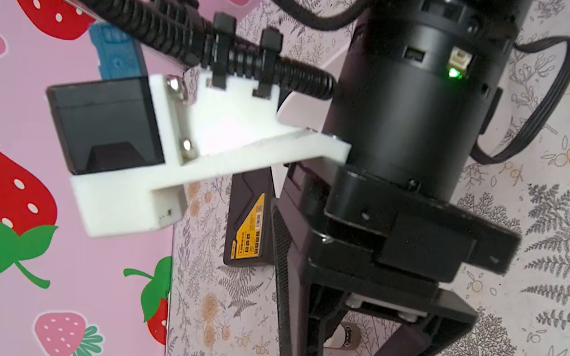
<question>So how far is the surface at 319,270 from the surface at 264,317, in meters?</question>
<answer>That's roughly 0.399 m.</answer>
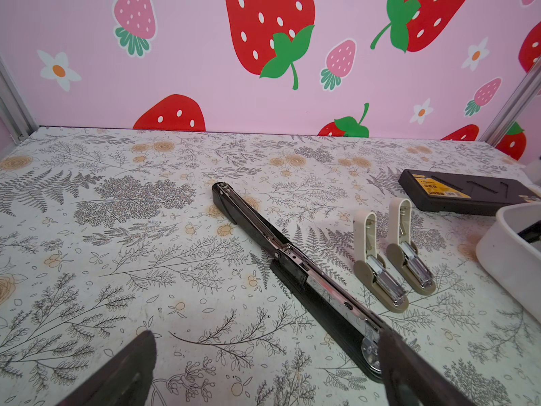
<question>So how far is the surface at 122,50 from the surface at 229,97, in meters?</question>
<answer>That's roughly 0.207 m.</answer>
